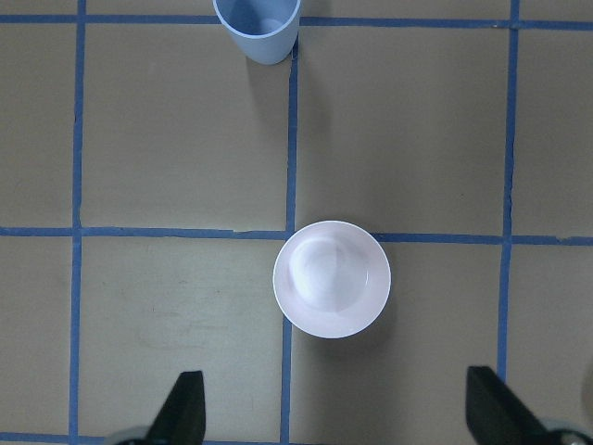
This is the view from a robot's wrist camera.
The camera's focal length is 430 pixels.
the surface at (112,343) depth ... 19 in
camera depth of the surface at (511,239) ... 19 in
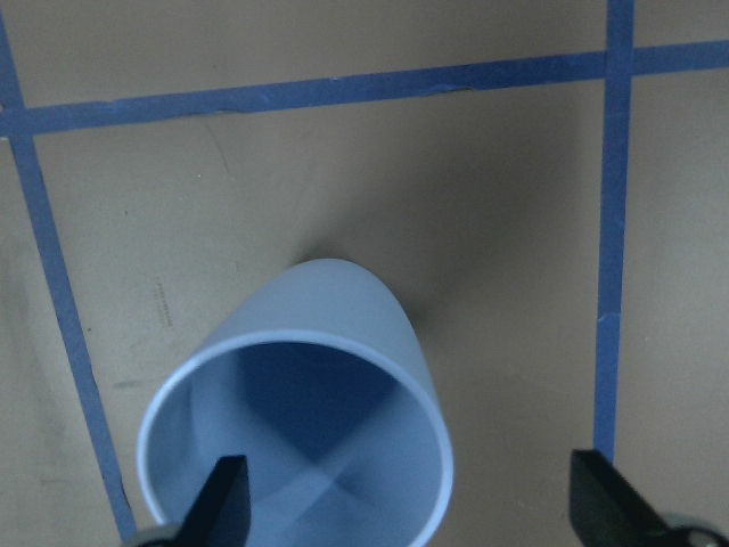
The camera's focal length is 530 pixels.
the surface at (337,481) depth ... 7 in
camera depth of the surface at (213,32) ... 8 in
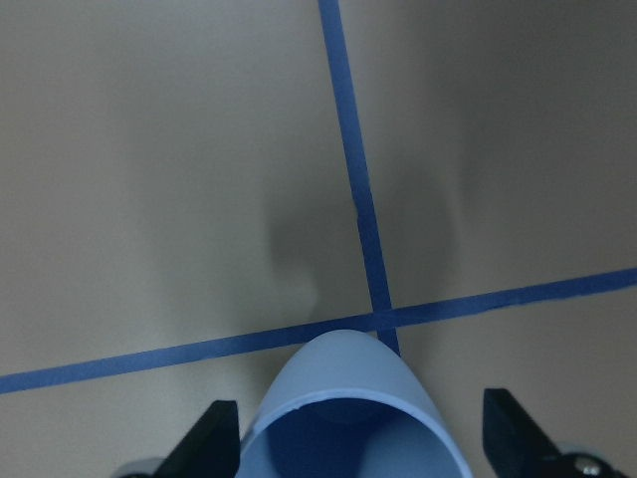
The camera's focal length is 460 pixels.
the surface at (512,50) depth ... 9 in
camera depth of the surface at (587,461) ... 4 in
